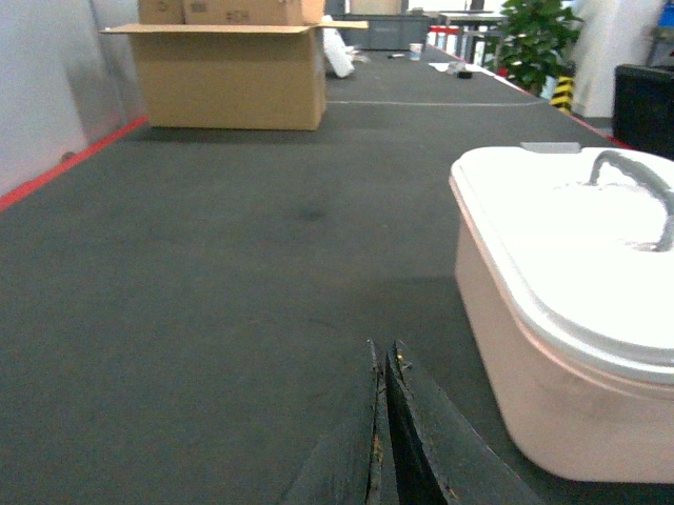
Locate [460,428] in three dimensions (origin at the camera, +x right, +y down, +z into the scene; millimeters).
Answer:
(20, 29, 72)

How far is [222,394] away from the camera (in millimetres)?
391

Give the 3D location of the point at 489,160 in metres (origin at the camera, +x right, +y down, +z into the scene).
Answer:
(0.152, -0.107, 0.444)

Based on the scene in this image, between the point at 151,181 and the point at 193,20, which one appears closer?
the point at 151,181

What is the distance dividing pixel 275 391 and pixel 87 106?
3.146 ft

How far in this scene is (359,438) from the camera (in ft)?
0.234

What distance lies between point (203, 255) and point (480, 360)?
39.0 cm

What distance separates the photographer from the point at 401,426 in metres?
0.079

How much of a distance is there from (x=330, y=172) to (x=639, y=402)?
2.340 feet

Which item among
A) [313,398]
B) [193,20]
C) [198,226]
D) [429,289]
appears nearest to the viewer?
[313,398]

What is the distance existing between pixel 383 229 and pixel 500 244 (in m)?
0.349

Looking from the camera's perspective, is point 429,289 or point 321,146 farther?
point 321,146

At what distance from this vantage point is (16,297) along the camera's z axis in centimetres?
51.2

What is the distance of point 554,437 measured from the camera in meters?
0.285

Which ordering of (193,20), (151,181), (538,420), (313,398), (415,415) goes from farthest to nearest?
1. (193,20)
2. (151,181)
3. (313,398)
4. (538,420)
5. (415,415)

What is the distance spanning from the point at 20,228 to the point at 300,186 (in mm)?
456

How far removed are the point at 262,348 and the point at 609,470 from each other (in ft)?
1.022

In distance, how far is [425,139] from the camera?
1060 millimetres

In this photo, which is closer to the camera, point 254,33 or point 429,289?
point 429,289

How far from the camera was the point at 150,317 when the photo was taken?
48.1cm

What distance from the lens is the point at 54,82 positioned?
0.903 metres

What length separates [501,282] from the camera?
291mm

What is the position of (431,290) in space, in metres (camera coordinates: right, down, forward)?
(0.106, 0.035, 0.522)
